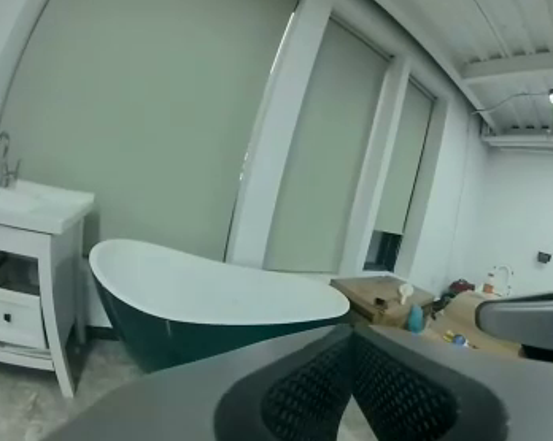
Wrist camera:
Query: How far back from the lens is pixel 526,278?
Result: 2.03 metres
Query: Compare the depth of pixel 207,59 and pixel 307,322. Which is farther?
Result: pixel 207,59
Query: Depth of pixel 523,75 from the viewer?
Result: 1.20 metres
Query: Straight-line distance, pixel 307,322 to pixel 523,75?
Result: 2.74 metres
